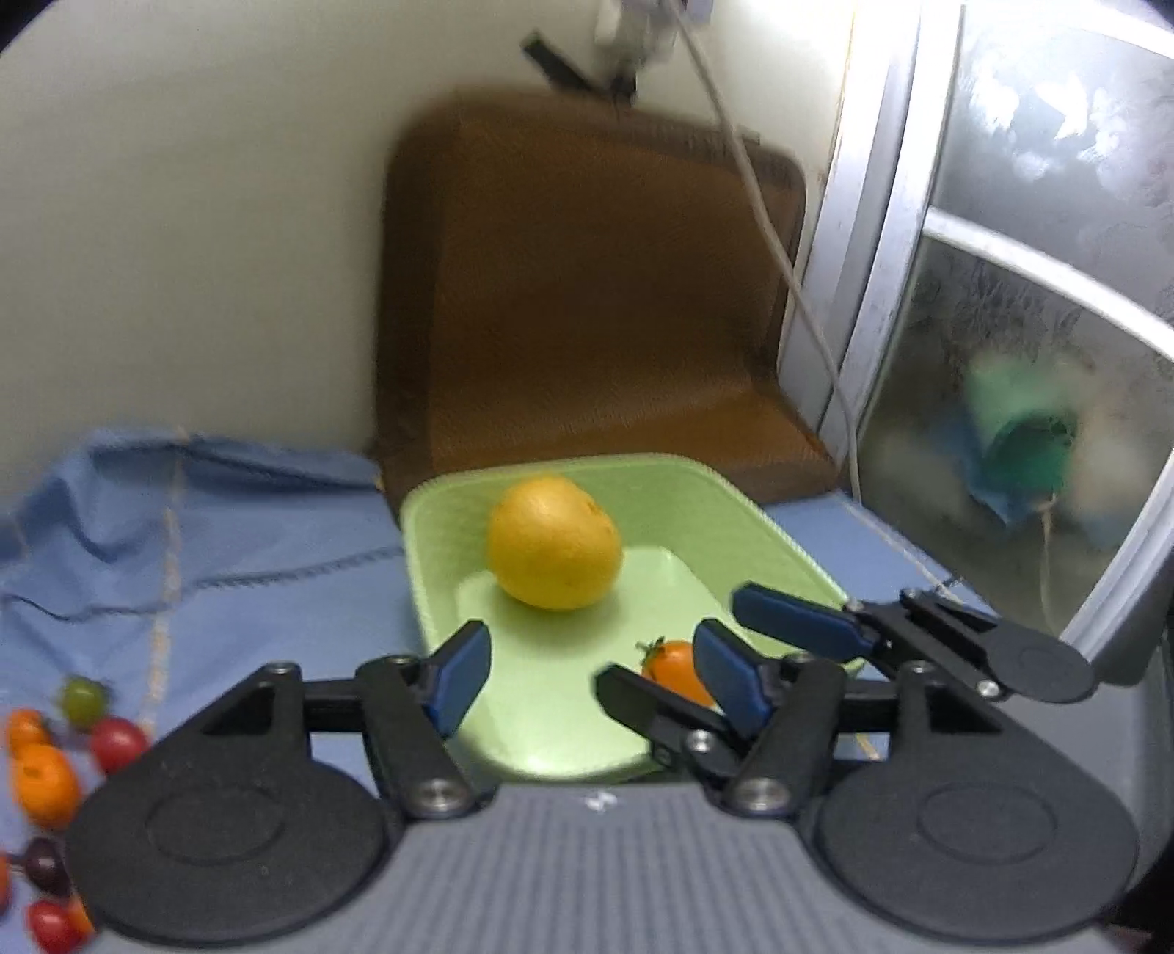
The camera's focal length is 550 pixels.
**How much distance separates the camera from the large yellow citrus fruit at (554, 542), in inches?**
9.4 in

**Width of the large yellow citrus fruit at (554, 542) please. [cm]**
6.8 cm

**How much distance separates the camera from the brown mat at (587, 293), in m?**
0.377 m

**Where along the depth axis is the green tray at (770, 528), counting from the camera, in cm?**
26.9 cm

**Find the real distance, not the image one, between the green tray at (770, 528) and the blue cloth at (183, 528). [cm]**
34.8 cm

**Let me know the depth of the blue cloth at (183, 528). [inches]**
10.6 in

